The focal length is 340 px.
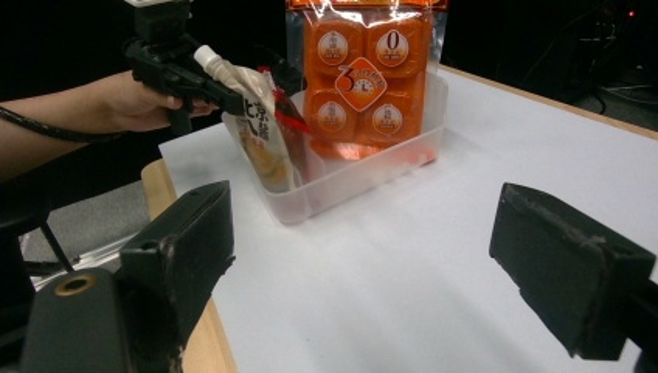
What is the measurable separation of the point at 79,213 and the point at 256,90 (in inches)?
64.76

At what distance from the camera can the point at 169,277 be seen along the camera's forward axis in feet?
0.20

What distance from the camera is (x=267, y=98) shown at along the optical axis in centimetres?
30.2

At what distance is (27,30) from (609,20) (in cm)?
214.0

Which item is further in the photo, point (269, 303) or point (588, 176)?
point (588, 176)

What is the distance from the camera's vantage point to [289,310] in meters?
0.28

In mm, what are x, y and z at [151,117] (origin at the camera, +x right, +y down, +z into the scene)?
(-207, -82, 395)

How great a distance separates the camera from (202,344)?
28.8 centimetres

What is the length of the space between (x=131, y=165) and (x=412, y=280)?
1217 millimetres

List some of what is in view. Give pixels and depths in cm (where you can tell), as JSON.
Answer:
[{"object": "orange multi-pack", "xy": [365, 76], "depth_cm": 39.4}, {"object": "clear plastic bin", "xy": [365, 176]}, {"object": "spouted pouch", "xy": [259, 132], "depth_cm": 31.9}]

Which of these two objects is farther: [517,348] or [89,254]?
[89,254]

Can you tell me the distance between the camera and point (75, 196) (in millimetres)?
1200

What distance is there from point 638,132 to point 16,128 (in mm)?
725

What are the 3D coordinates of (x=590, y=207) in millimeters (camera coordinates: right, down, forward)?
(252, 20, 321)

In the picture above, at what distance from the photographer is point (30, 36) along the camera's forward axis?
823mm

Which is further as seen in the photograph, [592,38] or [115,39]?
[592,38]

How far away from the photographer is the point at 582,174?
357mm

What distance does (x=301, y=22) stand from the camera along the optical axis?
0.39 metres
